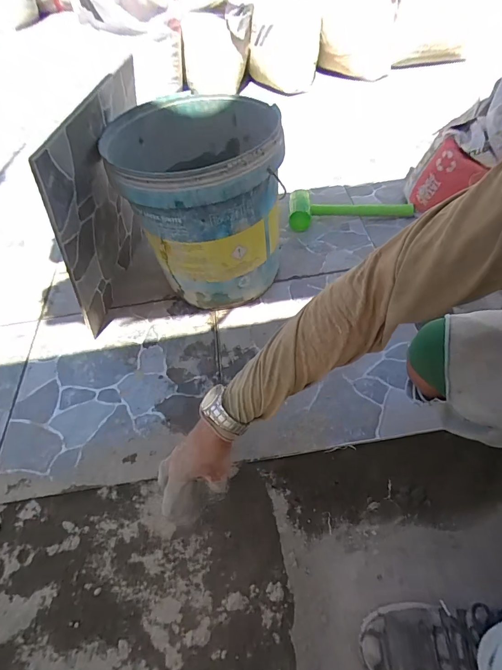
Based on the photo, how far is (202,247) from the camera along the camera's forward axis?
2.082 feet

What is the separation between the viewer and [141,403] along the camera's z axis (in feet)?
2.196

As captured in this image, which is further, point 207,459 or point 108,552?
point 108,552

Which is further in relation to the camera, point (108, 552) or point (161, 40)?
point (161, 40)

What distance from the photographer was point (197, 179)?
0.531 meters

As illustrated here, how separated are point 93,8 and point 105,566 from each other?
4.939 feet

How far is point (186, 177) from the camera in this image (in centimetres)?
52.7

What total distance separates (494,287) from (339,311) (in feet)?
0.454

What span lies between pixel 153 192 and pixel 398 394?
1.734 feet

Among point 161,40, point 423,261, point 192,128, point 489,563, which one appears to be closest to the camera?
point 423,261

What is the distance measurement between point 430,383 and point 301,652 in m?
0.385

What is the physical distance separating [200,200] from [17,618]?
651mm

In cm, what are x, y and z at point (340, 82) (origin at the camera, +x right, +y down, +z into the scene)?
(34.7, -96.4, 136.2)

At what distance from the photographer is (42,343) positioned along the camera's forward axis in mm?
783

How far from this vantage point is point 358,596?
472 millimetres

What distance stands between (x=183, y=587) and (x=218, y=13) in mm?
1564

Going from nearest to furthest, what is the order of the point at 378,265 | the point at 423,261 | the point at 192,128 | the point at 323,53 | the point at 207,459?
the point at 423,261 → the point at 378,265 → the point at 207,459 → the point at 192,128 → the point at 323,53

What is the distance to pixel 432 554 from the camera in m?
0.493

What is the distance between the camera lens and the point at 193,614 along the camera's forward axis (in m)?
0.467

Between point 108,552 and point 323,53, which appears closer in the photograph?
point 108,552

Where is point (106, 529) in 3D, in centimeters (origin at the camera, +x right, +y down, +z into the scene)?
(-22.3, 30.2, 54.8)

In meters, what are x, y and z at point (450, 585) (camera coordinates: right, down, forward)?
(0.280, 0.352, 0.473)

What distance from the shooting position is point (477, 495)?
20.57 inches
